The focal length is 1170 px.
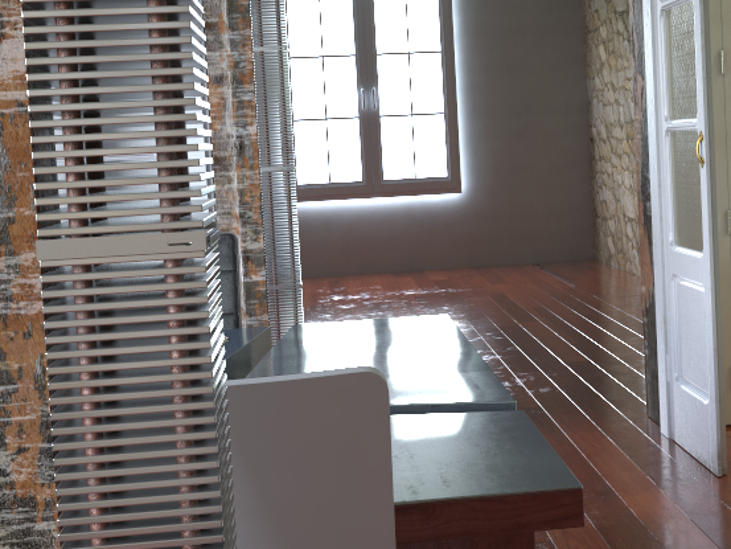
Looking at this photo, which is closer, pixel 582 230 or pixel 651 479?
pixel 651 479

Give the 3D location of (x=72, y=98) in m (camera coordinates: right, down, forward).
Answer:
(-0.20, -0.12, 0.82)

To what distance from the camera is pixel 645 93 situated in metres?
4.39

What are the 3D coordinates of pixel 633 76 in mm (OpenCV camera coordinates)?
(1063, -785, 4539)

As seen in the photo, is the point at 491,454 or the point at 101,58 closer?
the point at 101,58

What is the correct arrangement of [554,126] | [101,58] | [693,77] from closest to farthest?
[101,58], [693,77], [554,126]

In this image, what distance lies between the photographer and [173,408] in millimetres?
835

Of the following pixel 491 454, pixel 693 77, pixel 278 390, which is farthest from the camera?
pixel 693 77

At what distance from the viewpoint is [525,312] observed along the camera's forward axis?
7.68 metres

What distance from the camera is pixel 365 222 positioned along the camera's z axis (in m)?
10.6

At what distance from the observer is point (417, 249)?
10.6m

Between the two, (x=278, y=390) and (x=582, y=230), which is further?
(x=582, y=230)

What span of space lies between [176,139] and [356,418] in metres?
0.44

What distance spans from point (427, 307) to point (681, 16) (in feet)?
14.8

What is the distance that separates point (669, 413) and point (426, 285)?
5.24 meters

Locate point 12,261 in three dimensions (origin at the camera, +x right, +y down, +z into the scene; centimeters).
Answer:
(-25, -1, 84)

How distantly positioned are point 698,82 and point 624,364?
2.33 metres

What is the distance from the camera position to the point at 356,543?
1.28m

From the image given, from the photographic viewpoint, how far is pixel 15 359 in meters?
0.85

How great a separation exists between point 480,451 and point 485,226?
884 centimetres

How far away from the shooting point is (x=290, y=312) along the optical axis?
3.97 meters

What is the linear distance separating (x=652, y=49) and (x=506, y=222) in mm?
6453

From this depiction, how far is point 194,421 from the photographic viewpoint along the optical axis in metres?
0.84
